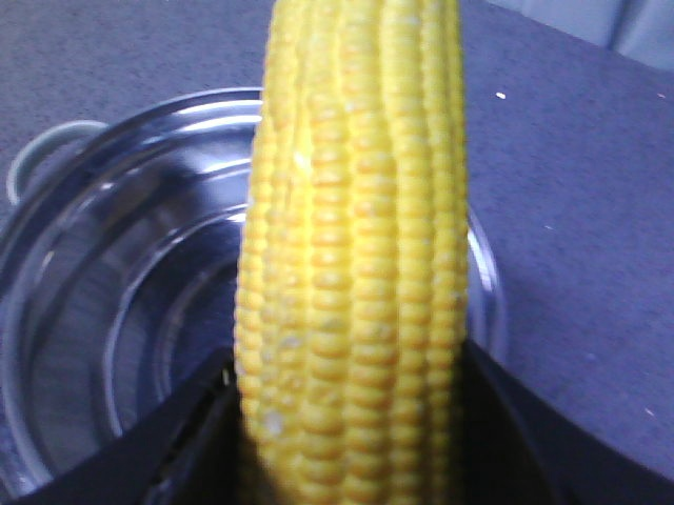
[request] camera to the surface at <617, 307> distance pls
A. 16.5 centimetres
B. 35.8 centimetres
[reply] B
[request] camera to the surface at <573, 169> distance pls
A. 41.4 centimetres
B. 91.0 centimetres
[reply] A
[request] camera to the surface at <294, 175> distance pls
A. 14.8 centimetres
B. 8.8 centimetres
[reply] B
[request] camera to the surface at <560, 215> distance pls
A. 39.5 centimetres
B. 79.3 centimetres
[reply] A
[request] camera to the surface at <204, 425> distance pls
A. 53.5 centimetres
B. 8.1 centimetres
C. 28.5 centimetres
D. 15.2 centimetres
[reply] B
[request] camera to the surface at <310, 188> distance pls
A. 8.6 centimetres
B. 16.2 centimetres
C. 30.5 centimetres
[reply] A
